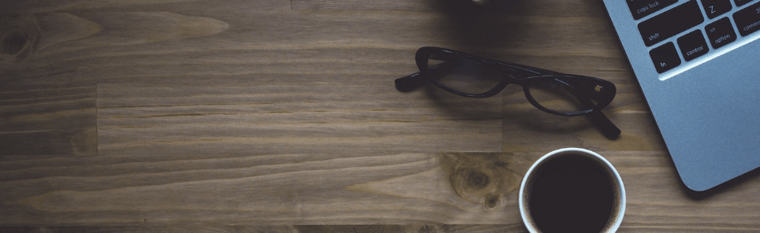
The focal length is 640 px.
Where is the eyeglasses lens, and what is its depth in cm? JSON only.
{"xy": [464, 75], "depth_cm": 46.9}
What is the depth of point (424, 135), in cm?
46.8
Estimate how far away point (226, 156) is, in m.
0.47
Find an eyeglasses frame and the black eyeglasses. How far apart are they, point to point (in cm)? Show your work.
Eyeglasses frame: pixel (518, 79), depth ≈ 44.4 cm
Black eyeglasses: pixel (506, 74), depth ≈ 44.5 cm
Difference in the image plane ≈ 0.9 cm
Depth difference = 44.5 - 44.4 = 0.1 cm
Distance = sqrt(difference in the image plane^2 + depth difference^2) = sqrt(0.9^2 + 0.1^2) = 0.9 cm
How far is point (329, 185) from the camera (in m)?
0.47
